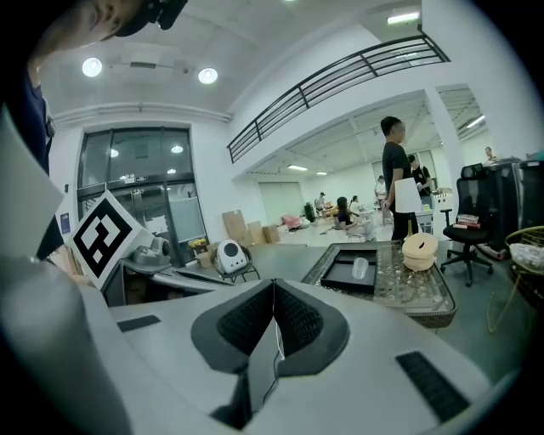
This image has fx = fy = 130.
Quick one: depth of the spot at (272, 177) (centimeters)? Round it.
Around 580 cm.
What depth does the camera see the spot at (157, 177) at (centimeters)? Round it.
Around 290 cm.
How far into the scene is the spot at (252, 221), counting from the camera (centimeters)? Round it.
Around 482 cm.
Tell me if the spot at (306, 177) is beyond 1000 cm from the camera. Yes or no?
No.
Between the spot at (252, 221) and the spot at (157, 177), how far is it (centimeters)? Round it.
Around 344 cm.
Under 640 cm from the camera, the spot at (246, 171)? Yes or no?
Yes.
